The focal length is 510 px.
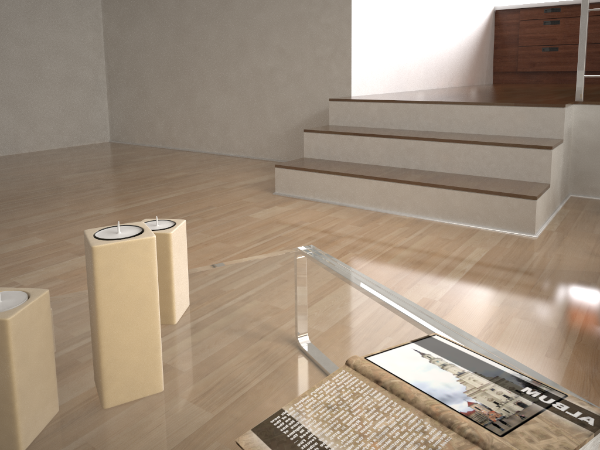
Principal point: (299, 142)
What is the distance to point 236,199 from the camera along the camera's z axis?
246 cm

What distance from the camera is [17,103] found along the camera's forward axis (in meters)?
3.94

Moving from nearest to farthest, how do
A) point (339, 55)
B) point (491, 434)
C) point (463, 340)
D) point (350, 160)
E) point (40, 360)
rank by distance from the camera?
1. point (491, 434)
2. point (40, 360)
3. point (463, 340)
4. point (350, 160)
5. point (339, 55)

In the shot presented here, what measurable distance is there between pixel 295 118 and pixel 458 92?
113 cm

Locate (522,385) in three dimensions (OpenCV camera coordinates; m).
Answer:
(0.23, 0.25, 0.52)

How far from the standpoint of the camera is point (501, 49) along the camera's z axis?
540 centimetres

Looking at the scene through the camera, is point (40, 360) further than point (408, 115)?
No

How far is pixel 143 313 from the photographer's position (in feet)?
1.82

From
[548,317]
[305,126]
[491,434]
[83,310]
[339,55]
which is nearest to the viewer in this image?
[491,434]

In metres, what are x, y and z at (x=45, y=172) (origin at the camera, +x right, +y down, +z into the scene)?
(-1.58, 0.18, 3.20)

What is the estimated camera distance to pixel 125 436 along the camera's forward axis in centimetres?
51

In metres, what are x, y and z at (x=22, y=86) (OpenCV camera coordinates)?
(-2.14, -0.44, 3.96)

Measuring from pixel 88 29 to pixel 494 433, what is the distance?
4.57m

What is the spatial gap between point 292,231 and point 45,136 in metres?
3.00

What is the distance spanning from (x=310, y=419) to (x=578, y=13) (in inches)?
213

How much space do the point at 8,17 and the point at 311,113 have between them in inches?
96.2

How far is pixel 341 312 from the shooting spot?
765 millimetres

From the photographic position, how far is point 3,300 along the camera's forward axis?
50 cm

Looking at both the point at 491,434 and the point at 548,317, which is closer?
the point at 491,434

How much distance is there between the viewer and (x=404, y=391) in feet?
1.59

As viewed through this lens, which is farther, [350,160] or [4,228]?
[350,160]

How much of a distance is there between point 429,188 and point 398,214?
0.18 metres

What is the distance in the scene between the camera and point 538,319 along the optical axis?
125 centimetres
